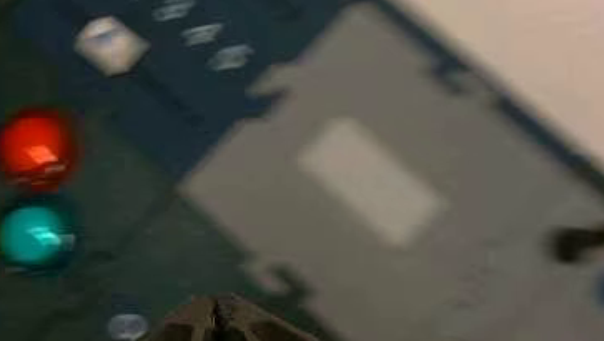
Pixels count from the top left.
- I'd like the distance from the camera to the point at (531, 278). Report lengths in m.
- 0.269m
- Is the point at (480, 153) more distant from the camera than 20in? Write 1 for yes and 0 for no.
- 0
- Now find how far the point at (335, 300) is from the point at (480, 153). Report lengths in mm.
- 76mm
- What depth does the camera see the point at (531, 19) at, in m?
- 0.382m
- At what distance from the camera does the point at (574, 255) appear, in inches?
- 10.7in
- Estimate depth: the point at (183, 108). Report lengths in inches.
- 10.6in
